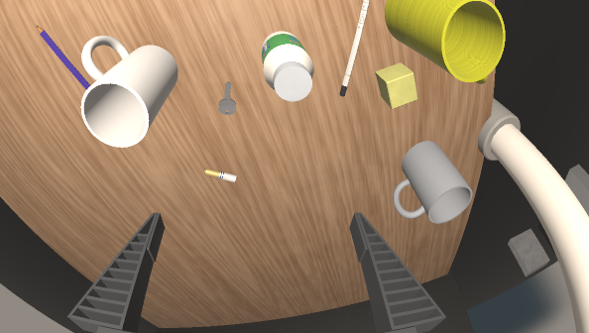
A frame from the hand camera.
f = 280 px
Q: What's the camera depth reading for the pencil at pixel (x=356, y=42)? Answer in inches. Format: JSON
A: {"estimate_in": 11.4}
Q: How much further from the lens than the mug at pixel (x=118, y=104) is the key at pixel (x=227, y=102)? Answer in inches. Format: JSON
A: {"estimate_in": 2.7}
Q: Taking pixel (x=200, y=72) as the closer one, how much farther is pixel (x=506, y=159)? Answer in inches. Format: JSON
A: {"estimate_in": 2.2}
Q: Report the point-to-point distance between pixel (x=506, y=159) and the battery at pixel (x=220, y=174). Answer in inches. Format: JSON
A: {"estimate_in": 16.9}
Q: From the camera, how far is the battery at pixel (x=220, y=174)? Answer in inches. Format: JSON
A: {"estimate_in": 15.0}
Q: Farther one, pixel (x=431, y=171) or the cube at pixel (x=397, y=85)? Format: JSON
A: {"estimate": "pixel (x=431, y=171)"}
Q: Give me the range from the camera to the bottle at pixel (x=287, y=65). Answer in inches. Format: JSON
A: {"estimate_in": 8.2}
Q: In terms of distance to the camera, which is greater: pixel (x=295, y=192) or pixel (x=132, y=131)? Format: JSON
A: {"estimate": "pixel (x=295, y=192)"}
